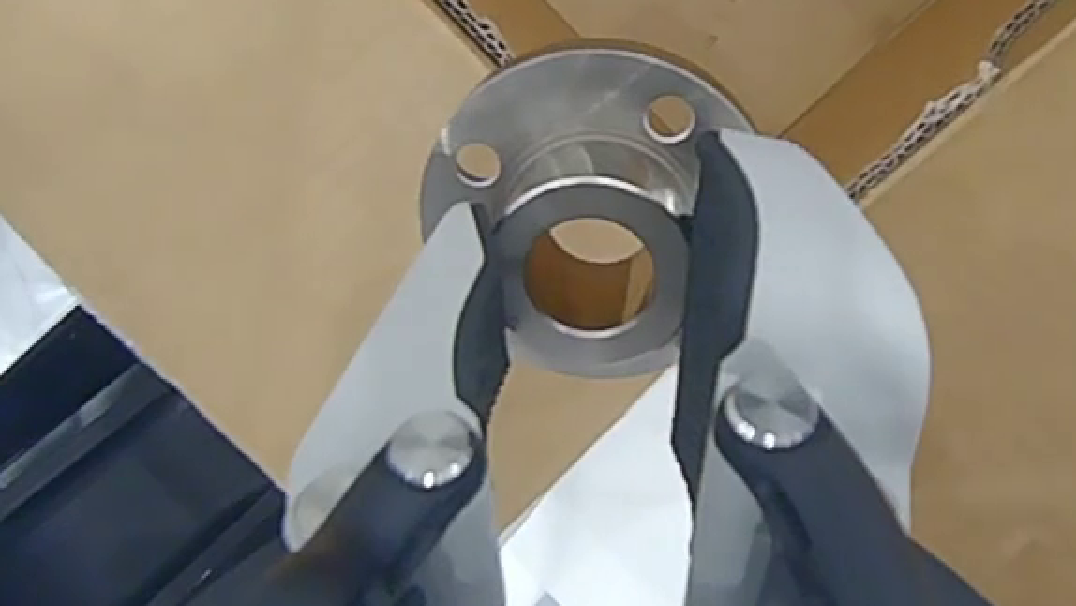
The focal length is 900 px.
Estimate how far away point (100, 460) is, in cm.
75.3
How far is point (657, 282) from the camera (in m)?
0.131
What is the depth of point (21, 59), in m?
0.231
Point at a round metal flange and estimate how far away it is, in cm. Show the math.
Location: (572, 151)
Opposite edges: (517, 354), (623, 47)
Span in pixels = √((623 − 517)² + (354 − 47)²) = 325 px
Real span ≈ 4.9 cm
Depth = focal length × real span / span in pixels = 900 × 4.9 / 325 = 13.6 cm
